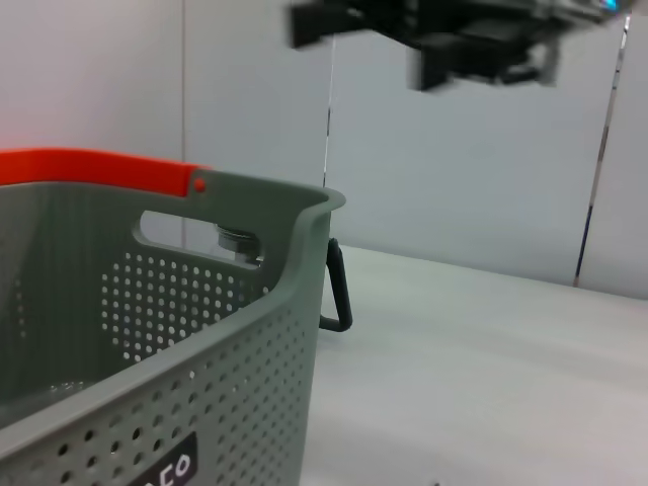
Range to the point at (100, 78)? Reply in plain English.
The camera sees the point at (100, 78) at a depth of 51.4 cm.
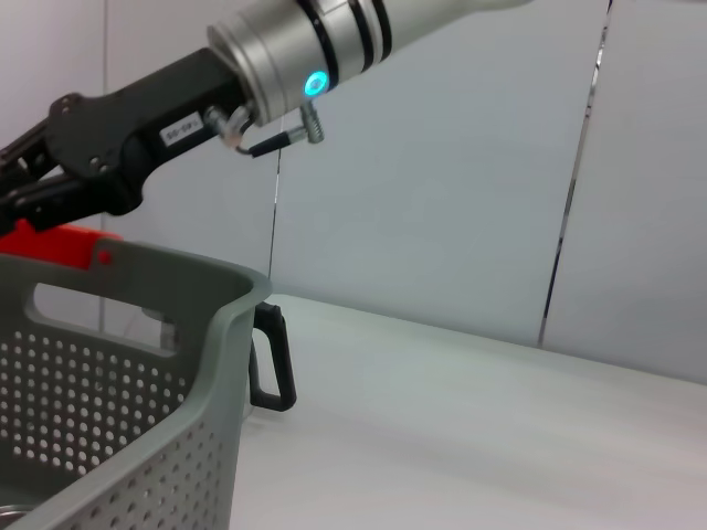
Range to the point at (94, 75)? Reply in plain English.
The camera sees the point at (94, 75) at a depth of 56.9 cm.
